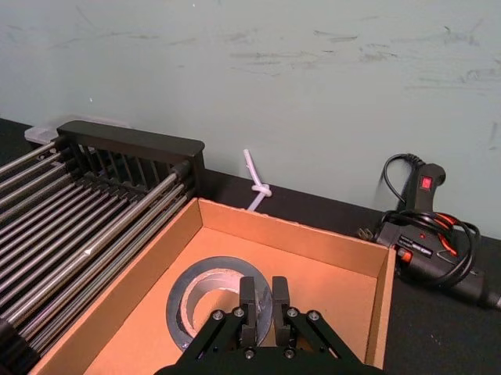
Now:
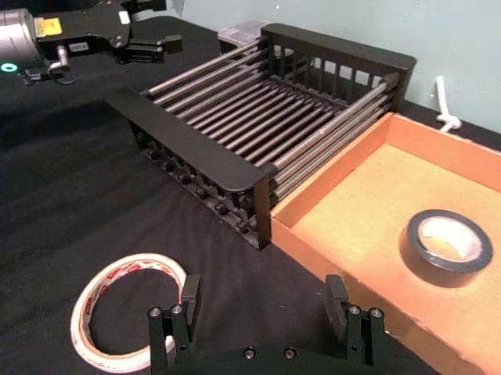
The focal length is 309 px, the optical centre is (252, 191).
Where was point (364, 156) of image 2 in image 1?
[177, 250]
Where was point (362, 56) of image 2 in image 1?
[155, 147]
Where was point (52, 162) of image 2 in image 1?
out of view
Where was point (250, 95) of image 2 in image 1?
[56, 201]
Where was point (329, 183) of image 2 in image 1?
[130, 297]
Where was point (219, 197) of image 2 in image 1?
out of view
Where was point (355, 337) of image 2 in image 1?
out of view
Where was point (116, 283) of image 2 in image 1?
out of view
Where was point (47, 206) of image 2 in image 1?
out of view
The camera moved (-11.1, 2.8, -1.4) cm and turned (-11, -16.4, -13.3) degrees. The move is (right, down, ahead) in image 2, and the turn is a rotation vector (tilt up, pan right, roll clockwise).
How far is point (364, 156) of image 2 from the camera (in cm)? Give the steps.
In image 1: (177, 250)
Lens distortion: small
Corrected for the turn = (177, 250) rotated by (11, 16.4, 13.3) degrees = (263, 181)
Shift in x = 263 - 364 = -101 px
Pixels from centre = 263 - 252 = 11 px
Depth = (focal length * move right - pixels from centre * move ahead) / shift = (309 * (-11.1) - 11 * (-1.4)) / (-101) = (-3429.9 - (-15.4)) / (-101) = -3414.5 / (-101) = 33.8 cm
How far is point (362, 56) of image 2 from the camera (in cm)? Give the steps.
In image 1: (155, 147)
Lens distortion: small
Corrected for the turn = (155, 147) rotated by (11, 16.4, 13.3) degrees = (263, 76)
Shift in x = 263 - 362 = -99 px
Pixels from centre = 263 - 252 = 11 px
Depth = (focal length * move right - pixels from centre * move ahead) / shift = (309 * (-11.1) - 11 * (-1.4)) / (-99) = (-3429.9 - (-15.4)) / (-99) = -3414.5 / (-99) = 34.5 cm
